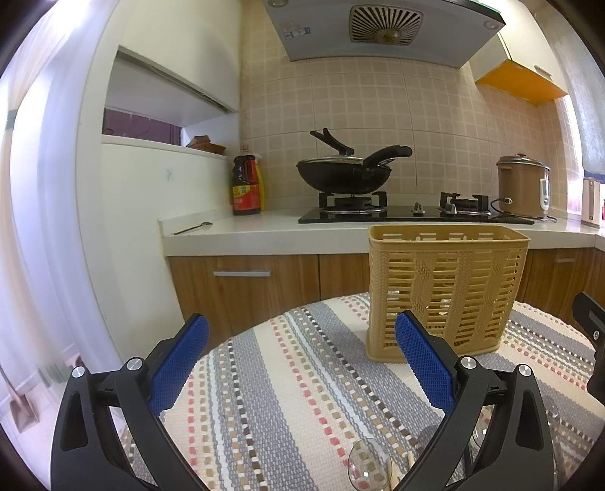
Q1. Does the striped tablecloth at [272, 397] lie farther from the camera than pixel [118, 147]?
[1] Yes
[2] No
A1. [2]

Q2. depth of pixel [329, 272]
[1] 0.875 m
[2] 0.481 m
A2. [2]

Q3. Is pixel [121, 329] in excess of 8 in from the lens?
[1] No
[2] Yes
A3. [2]

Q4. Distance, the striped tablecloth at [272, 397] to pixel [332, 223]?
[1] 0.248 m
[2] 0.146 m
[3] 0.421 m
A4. [3]

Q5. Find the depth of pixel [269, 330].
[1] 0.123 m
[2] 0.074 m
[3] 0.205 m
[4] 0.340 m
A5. [4]

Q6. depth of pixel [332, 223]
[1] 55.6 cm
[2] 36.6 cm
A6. [1]

